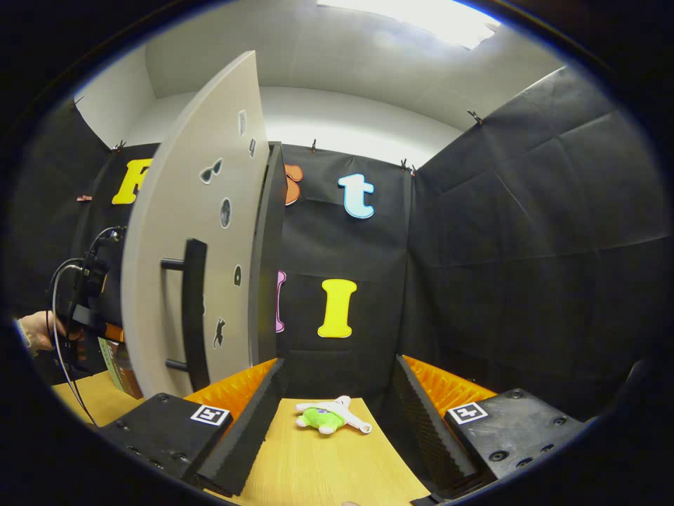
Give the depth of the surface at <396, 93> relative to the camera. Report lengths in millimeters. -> 1401
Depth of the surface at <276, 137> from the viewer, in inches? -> 46.3
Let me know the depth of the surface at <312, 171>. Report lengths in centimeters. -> 101.2
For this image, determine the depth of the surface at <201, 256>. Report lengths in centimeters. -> 15.6
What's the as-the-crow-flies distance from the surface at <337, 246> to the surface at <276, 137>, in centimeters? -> 86.4
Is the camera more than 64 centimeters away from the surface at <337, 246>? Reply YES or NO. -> YES
